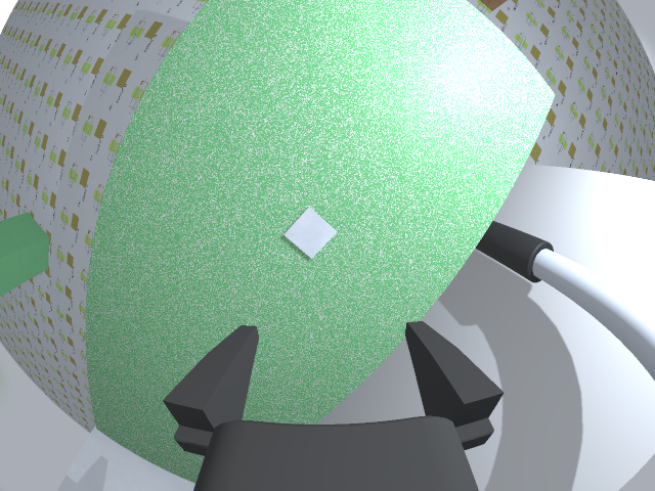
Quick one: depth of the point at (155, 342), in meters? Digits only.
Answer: 0.420
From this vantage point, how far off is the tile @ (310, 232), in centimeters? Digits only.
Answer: 36.6
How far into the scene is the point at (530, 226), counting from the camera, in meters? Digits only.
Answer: 0.551
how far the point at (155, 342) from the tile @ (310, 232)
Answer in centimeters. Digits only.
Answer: 40.2
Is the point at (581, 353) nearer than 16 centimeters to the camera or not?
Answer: no
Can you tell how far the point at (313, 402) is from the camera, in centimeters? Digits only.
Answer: 47.8
